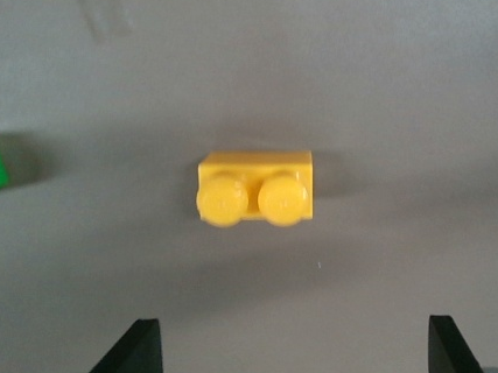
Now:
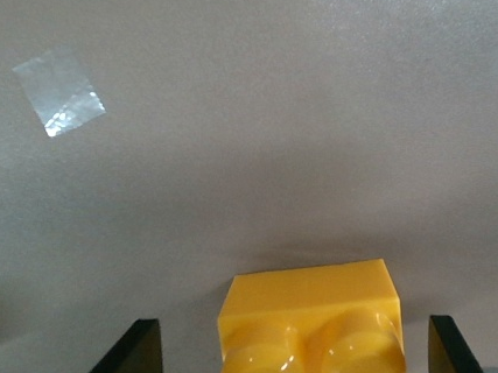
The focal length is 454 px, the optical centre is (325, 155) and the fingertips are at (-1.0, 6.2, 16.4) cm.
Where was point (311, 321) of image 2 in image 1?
[256, 174]
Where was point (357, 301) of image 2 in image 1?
[286, 164]
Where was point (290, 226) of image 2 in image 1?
[251, 121]
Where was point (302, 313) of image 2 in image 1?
[251, 169]
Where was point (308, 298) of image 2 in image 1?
[256, 162]
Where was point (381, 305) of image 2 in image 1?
[301, 169]
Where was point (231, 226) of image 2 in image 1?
[212, 116]
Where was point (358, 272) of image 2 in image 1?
[292, 154]
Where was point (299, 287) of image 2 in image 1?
[251, 156]
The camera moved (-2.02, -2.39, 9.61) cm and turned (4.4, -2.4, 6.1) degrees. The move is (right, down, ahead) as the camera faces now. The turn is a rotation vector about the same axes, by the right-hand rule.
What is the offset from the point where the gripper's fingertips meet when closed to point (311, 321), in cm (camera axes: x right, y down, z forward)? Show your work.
Same point in image 1: (256, 174)
Lens distortion: small
With the camera's turn undone = (256, 174) rotated by (-4.4, 2.4, -6.1) degrees = (279, 215)
Disparity in y = 215 - 321 = -106 px
Pixels from centre = 215 - 155 = 60 px
Depth = (focal length · move down - pixels from centre · move ahead) / disparity = (454 · (-2.39) - 60 · 9.61) / (-106) = (-1085.06 - 576.6) / (-106) = -1661.66 / (-106) = 15.7 cm
Right of the camera = (x - centre x) · depth / focal length = (311 - 325) · 15.7 / 454 = -0.5 cm
Down from the camera = (y - centre y) · depth / focal length = (321 - 155) · 15.7 / 454 = 5.7 cm
From the fingertips = (right, down, depth) - fingertips = (-0.5, 5.7, 15.7) - (-1.0, 6.2, 16.4) = (0.5, -0.5, -0.7) cm
Is that point where the fingertips would close? yes
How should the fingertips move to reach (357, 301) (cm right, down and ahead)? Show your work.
Same point in image 1: (286, 164)
Lens distortion: small
With the camera's turn undone = (286, 164) rotated by (-4.4, 2.4, -6.1) degrees = (308, 202)
Disparity in y = 202 - 301 = -99 px
Pixels from centre = 202 - 155 = 47 px
Depth = (focal length · move down - pixels from centre · move ahead) / disparity = (454 · (-2.39) - 47 · 9.61) / (-99) = (-1085.06 - 451.67) / (-99) = -1536.73 / (-99) = 15.5 cm
Right of the camera = (x - centre x) · depth / focal length = (357 - 325) · 15.5 / 454 = 1.1 cm
Down from the camera = (y - centre y) · depth / focal length = (301 - 155) · 15.5 / 454 = 5.0 cm
From the fingertips = (right, down, depth) - fingertips = (1.1, 5.0, 15.5) - (-1.0, 6.2, 16.4) = (2.1, -1.2, -0.9) cm
Is that point where the fingertips would close? maybe
